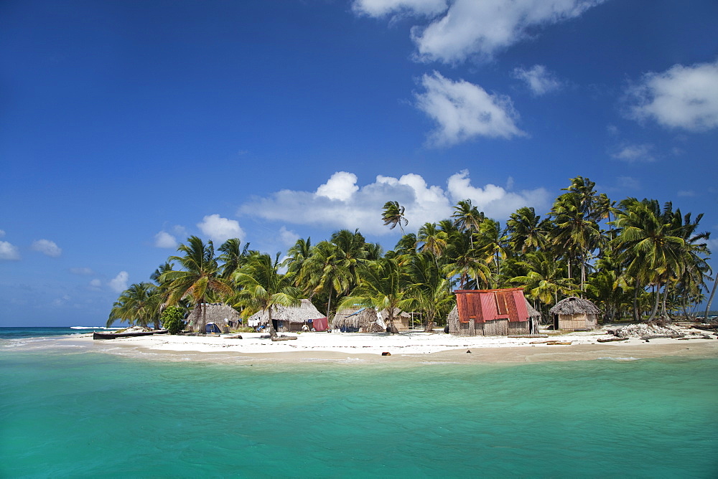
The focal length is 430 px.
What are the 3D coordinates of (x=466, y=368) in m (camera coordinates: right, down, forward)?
(3.47, 4.19, 13.91)

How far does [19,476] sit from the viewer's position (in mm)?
6035

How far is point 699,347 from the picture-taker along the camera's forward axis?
1961 cm

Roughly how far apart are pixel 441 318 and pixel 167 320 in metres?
21.5

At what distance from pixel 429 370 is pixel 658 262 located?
20.0 meters

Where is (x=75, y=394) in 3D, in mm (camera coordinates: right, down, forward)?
(-7345, 4021, 11141)

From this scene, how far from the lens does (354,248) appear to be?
39.1 m

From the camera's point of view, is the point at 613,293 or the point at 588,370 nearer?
the point at 588,370

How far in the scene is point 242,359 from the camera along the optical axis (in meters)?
17.5

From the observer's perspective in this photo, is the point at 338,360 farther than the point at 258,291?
No

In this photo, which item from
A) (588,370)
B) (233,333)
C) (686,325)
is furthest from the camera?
(233,333)

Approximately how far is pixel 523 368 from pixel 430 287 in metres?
13.7

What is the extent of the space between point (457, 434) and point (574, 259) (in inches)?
1327

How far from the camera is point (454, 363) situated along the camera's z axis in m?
15.2

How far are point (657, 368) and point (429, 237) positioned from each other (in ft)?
86.2

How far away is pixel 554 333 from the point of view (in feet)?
89.4

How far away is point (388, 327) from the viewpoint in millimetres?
29406

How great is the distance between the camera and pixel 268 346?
21.8 meters

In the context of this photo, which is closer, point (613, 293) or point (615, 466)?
point (615, 466)

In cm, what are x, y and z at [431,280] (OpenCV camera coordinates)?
(467, 265, 2762)

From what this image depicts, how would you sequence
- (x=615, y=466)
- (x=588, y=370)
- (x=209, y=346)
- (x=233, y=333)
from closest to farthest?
1. (x=615, y=466)
2. (x=588, y=370)
3. (x=209, y=346)
4. (x=233, y=333)

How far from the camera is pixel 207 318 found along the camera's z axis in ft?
117

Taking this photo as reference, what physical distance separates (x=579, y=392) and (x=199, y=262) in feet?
80.1
